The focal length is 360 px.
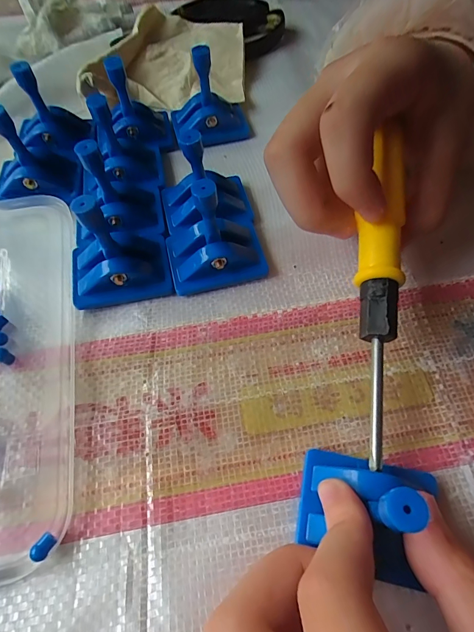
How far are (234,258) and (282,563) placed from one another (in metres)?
0.115

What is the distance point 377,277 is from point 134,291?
0.335 ft

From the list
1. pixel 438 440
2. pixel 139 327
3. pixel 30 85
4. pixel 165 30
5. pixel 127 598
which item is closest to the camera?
pixel 127 598

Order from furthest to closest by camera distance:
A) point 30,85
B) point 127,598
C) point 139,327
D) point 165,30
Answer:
point 165,30 > point 30,85 > point 139,327 > point 127,598

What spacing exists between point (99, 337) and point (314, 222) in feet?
0.336

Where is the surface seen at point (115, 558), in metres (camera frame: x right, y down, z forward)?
(-0.040, 0.079, 0.118)

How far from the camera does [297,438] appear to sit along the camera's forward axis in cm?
13.6

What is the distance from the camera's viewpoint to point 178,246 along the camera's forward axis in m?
0.176

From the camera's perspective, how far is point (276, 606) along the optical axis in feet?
0.298

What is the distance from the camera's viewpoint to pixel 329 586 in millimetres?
81

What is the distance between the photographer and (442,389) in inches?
5.62

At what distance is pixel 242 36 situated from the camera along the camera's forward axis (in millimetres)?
271

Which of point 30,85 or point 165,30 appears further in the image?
point 165,30

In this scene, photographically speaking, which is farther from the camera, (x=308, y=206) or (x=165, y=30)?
(x=165, y=30)

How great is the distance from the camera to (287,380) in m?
0.146

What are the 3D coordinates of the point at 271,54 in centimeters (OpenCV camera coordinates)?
(2.6, -19.8, 27.6)

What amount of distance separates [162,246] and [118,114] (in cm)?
10.0

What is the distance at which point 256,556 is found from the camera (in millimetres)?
118

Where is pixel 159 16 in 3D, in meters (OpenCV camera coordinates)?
(-0.057, -0.221, 0.268)

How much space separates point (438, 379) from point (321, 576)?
9.2cm

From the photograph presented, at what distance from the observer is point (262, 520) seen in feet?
0.404

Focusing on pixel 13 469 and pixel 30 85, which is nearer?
pixel 13 469

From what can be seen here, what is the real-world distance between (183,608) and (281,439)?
0.059 m
